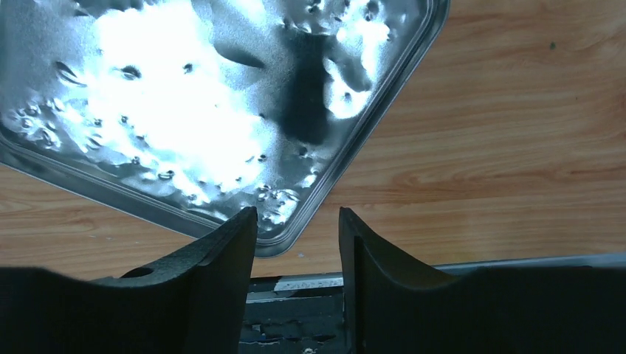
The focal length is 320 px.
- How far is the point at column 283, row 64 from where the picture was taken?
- 16.2 cm
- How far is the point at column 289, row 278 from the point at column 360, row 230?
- 13.8 cm
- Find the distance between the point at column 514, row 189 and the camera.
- 20.8 cm
